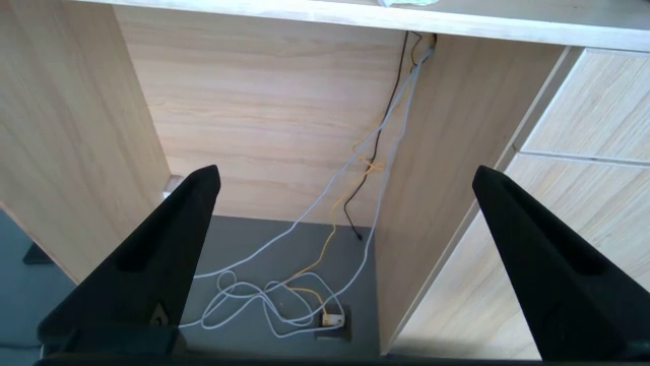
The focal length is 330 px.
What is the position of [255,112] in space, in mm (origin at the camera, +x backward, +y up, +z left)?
(-932, 215, 187)

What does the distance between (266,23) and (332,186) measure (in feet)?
1.698

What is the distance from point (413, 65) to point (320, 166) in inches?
16.07

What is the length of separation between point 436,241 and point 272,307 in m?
0.607

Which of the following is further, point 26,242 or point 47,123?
point 26,242

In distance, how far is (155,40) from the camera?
0.810m

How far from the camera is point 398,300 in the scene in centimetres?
84.2

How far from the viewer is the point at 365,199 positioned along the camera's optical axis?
3.733 feet

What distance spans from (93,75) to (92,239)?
35.6cm

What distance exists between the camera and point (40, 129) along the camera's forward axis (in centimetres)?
61.3

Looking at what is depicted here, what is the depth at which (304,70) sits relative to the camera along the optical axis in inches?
33.12

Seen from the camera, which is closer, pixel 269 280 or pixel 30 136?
pixel 30 136

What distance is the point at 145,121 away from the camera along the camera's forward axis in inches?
36.76

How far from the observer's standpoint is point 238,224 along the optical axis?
1220mm

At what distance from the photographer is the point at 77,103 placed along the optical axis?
0.692m

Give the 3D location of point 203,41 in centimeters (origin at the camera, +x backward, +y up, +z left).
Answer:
(-80.5, 35.5, 28.3)

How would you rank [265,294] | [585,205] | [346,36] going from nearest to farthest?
[585,205]
[346,36]
[265,294]

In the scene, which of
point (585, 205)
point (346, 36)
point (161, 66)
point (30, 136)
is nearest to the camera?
point (585, 205)

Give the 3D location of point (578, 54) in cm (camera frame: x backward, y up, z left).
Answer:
(-32.2, 13.0, -23.9)

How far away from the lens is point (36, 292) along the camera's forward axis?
1.038 m

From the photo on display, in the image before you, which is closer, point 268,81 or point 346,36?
point 346,36

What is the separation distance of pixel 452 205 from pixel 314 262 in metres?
0.653

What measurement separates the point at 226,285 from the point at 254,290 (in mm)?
89
